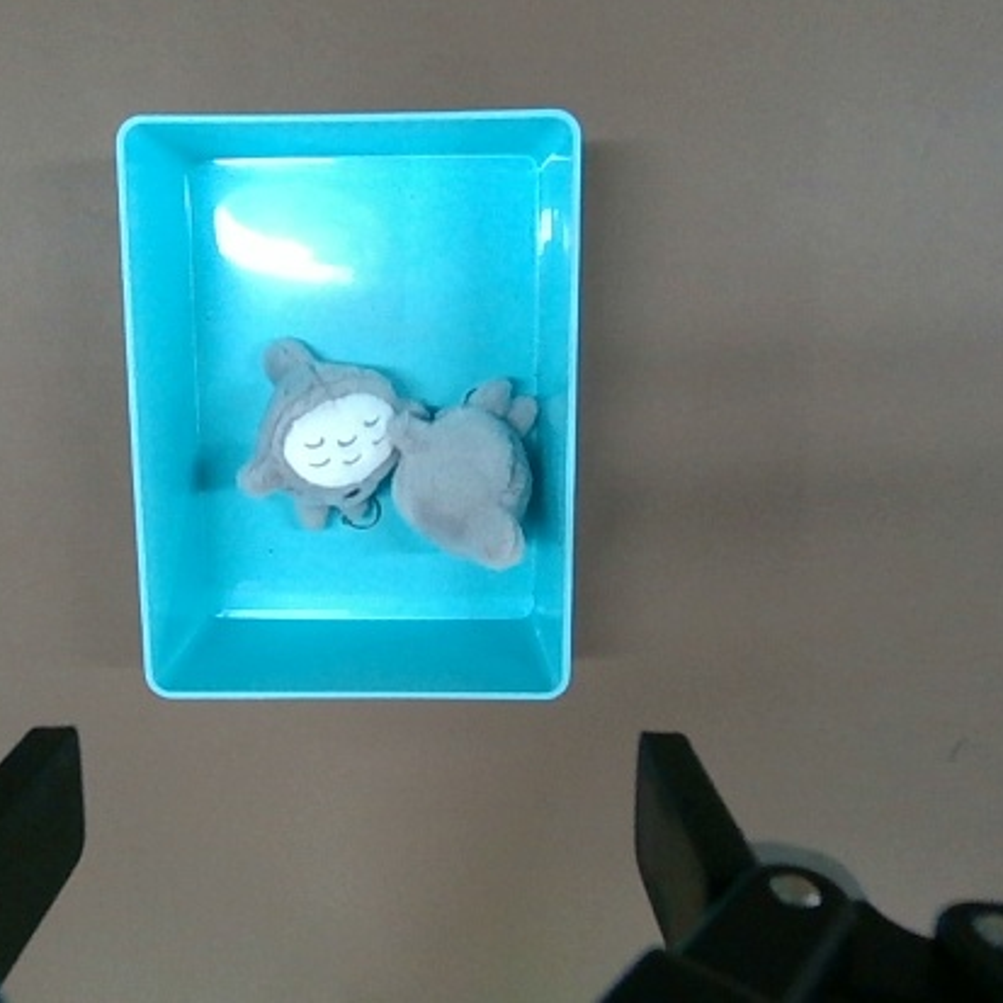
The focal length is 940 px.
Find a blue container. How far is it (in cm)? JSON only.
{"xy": [397, 239], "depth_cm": 59.1}
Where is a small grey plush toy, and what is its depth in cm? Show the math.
Pixel: (462, 479)
Edges: (454, 554), (464, 404)
Size in the image = sqrt((464 - 454)^2 + (554 - 404)^2) = 150 px
Physical size ≈ 8.8 cm
Distance = focal length * physical size / size in the image = 940 * 8.8 / 150 = 55.1 cm
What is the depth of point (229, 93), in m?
0.58
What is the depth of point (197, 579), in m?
0.61
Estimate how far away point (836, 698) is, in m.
0.63
